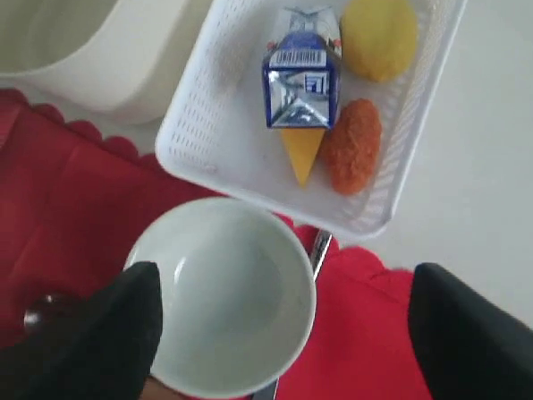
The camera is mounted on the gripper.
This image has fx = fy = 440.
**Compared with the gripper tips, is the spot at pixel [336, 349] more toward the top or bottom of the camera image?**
bottom

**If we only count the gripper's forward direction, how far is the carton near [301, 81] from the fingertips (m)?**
0.171

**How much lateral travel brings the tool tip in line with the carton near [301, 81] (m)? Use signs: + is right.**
0.011

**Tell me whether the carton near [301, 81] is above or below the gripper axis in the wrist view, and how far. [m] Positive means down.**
-0.031

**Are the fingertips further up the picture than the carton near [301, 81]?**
no

